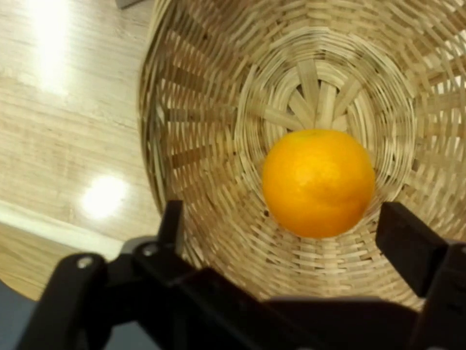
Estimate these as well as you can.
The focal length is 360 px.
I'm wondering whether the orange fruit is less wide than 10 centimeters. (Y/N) Y.
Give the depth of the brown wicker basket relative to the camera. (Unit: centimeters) 18.0
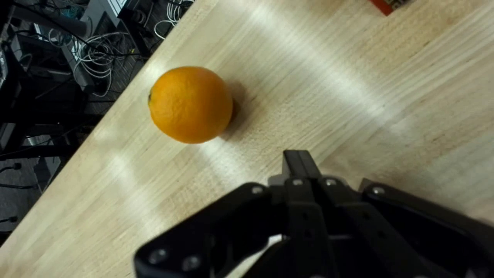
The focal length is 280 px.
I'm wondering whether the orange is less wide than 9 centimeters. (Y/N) Y.
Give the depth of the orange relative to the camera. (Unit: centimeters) 17.4
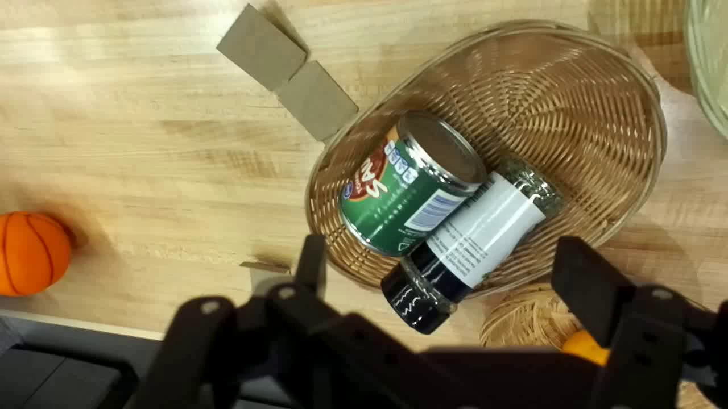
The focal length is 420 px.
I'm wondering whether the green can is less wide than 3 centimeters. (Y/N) N.
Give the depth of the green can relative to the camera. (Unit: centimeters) 24.9
